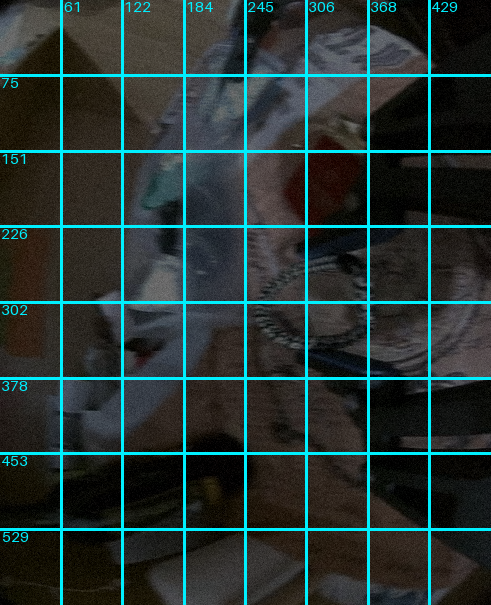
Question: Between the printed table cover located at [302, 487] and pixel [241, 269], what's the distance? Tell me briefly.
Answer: 0.21m

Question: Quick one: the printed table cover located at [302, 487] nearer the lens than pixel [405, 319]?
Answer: No

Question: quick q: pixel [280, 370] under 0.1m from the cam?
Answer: No

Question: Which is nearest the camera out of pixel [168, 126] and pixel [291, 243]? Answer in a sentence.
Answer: The nearer one is pixel [291, 243].

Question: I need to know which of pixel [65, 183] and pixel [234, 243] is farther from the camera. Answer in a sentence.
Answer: Pixel [65, 183] is more distant.

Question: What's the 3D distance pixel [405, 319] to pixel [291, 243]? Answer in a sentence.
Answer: My estimate is 0.11m.

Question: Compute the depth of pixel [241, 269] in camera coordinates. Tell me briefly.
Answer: 0.23m.

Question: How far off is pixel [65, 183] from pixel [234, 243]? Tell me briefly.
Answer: approx 0.38m

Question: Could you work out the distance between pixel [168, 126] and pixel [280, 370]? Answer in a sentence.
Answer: It comes to 0.59m.

